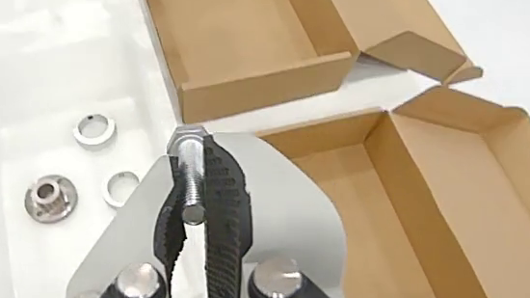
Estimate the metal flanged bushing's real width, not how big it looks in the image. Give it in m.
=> I'd put it at 0.054 metres.
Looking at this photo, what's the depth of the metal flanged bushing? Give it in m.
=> It's roughly 0.510 metres from the lens.
